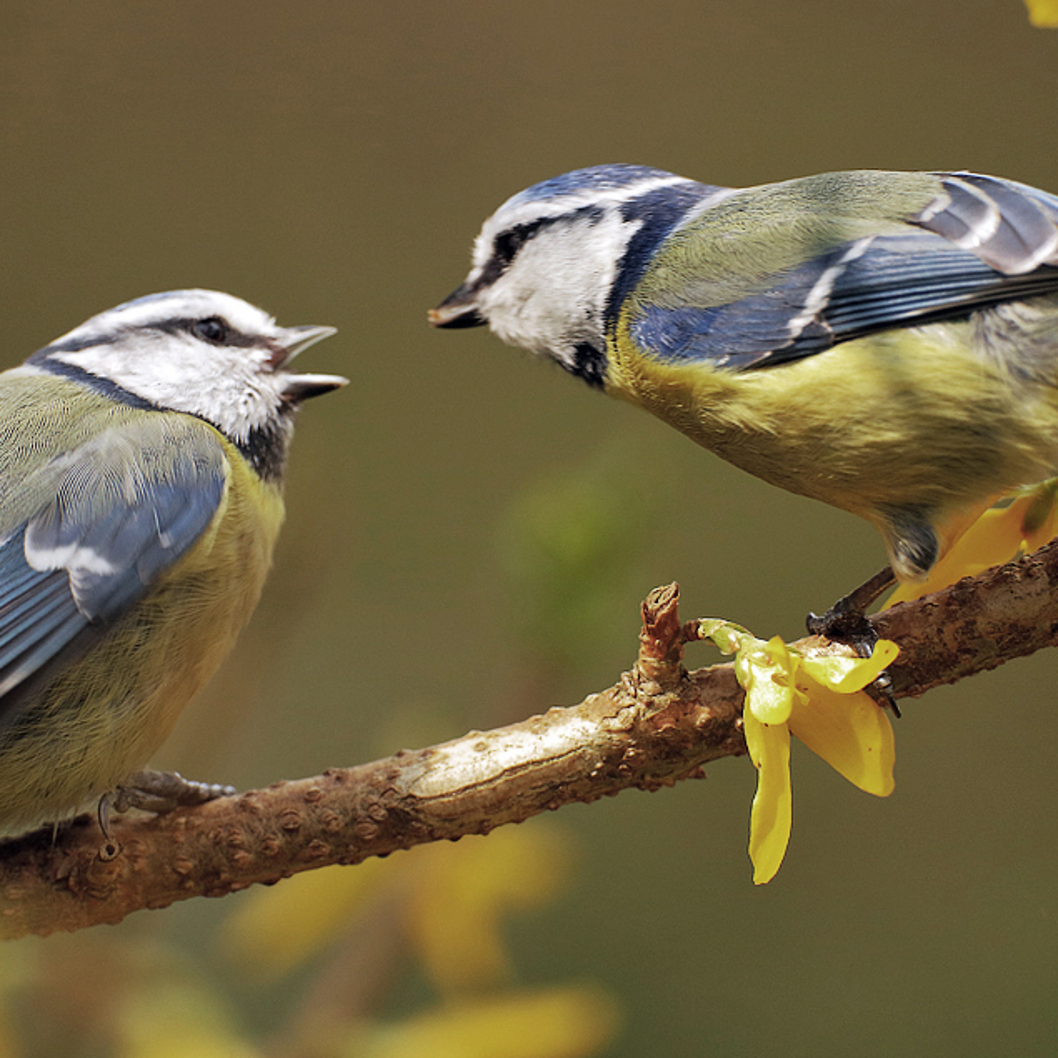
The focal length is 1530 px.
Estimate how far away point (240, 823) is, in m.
0.126
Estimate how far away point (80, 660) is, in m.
0.132
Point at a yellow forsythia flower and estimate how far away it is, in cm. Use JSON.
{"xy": [424, 893], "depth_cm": 14.8}
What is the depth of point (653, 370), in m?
0.124
